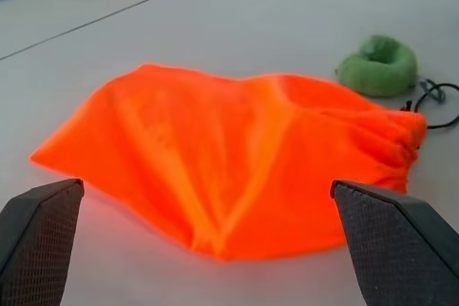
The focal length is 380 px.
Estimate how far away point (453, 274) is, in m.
0.060
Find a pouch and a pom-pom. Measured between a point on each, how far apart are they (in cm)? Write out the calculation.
Pouch: at (251, 156), depth ≈ 17.8 cm
Pom-pom: at (376, 66), depth ≈ 27.0 cm
Gap across the image ≈ 13.0 cm
Depth gap = 27.0 - 17.8 = 9.2 cm
Distance = sqrt(gap across the image^2 + depth gap^2) = sqrt(13.0^2 + 9.2^2) = 15.9 cm
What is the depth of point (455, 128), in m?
0.259
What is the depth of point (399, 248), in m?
0.074
